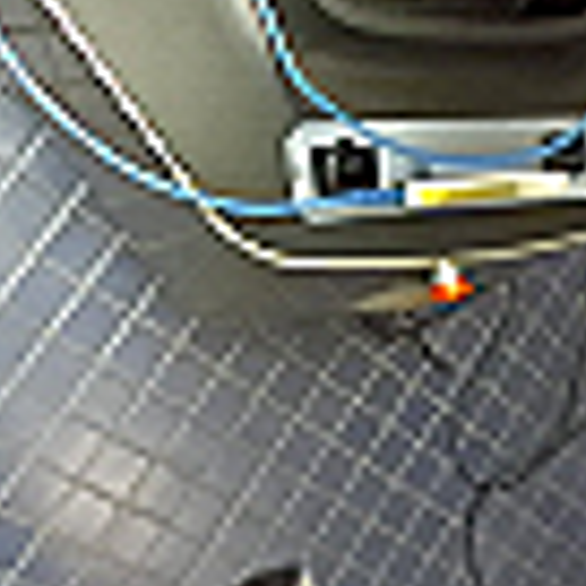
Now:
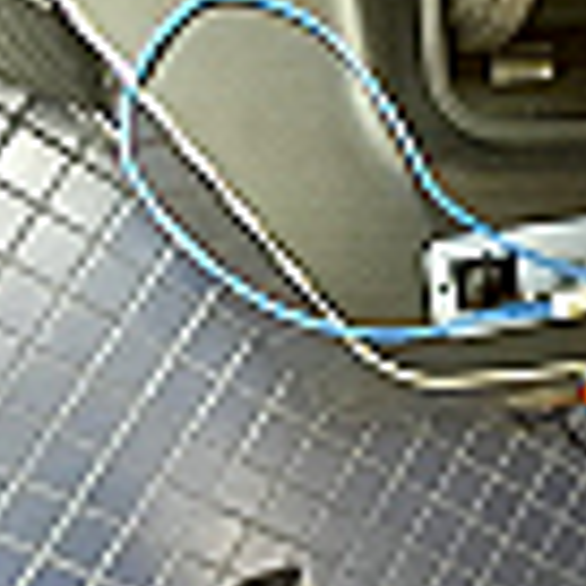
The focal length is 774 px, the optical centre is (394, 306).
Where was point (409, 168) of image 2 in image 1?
[271, 48]
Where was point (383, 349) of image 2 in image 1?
[236, 220]
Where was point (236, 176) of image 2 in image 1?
[96, 31]
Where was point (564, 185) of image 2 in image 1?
[426, 86]
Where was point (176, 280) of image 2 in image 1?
[39, 176]
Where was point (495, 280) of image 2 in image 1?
[356, 170]
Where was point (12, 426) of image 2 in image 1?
out of view
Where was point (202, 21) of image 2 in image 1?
out of view
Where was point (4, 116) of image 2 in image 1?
out of view
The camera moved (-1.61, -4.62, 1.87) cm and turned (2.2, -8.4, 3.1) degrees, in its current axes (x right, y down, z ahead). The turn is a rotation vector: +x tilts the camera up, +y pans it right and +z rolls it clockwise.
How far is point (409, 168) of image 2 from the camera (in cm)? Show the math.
Match in image 1: (271, 48)
Lens distortion: small
Corrected for the turn = (271, 48) rotated by (-2.2, 8.4, -3.1) degrees = (374, 88)
Parallax in y = 88 − 168 = -80 px
Pixels from centre = 88 − 306 = -218 px
Depth = (focal length × move down − pixels from centre × move ahead) / parallax = (774 × (-4.62) − (-218) × 1.87) / (-80) = (-3575.88 − (-407.66)) / (-80) = -3168.22 / (-80) = 39.6 cm
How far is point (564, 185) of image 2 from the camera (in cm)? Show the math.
Match in image 1: (426, 86)
Lens distortion: small
Corrected for the turn = (426, 86) rotated by (-2.2, 8.4, -3.1) degrees = (529, 110)
Parallax in y = 110 − 185 = -75 px
Pixels from centre = 110 − 306 = -196 px
Depth = (focal length × move down − pixels from centre × move ahead) / parallax = (774 × (-4.62) − (-196) × 1.87) / (-75) = (-3575.88 − (-366.52)) / (-75) = -3209.36 / (-75) = 42.8 cm
